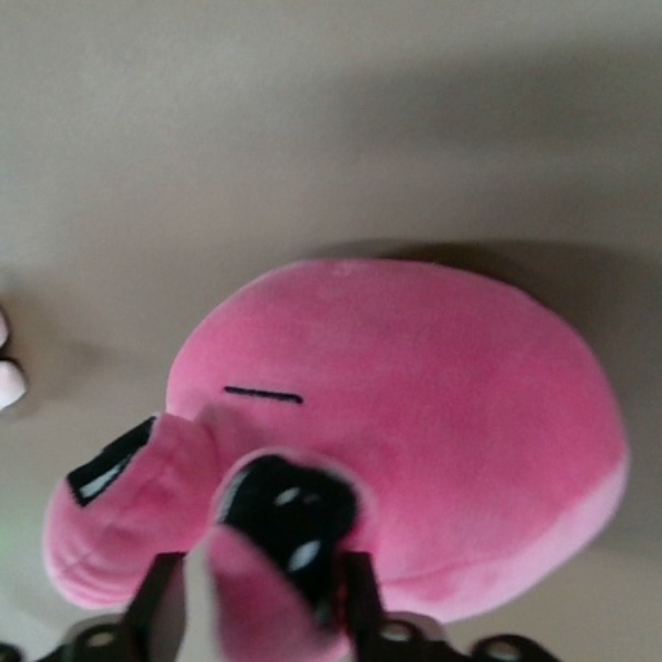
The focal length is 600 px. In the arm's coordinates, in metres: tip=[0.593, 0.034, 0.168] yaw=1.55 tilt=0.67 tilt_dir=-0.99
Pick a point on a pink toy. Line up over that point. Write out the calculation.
Pink toy: pixel (406, 412)
Spot straight below the gripper: (261, 582)
Offset right in the picture: about 0.016 m
Offset up in the picture: about 0.030 m
Picture right, in the arm's axes = (cos(yaw), sin(yaw)) = (cos(1.55), sin(1.55)) = (0.021, 1.000)
Picture up, in the arm's axes = (-sin(yaw), cos(yaw)) = (-1.000, 0.021)
Move = offset right * picture right + offset up * picture up = 0.016 * (0.021, 1.000) + 0.030 * (-1.000, 0.021) = (-0.030, 0.017) m
Goal = tip + move = (0.593, 0.034) + (-0.030, 0.017) = (0.563, 0.051) m
Distance to move = sqrt((-0.030)^2 + 0.017^2) = 0.034 m
Lined up to begin with (within 0.02 m)? 0.034 >= 0.02, so no
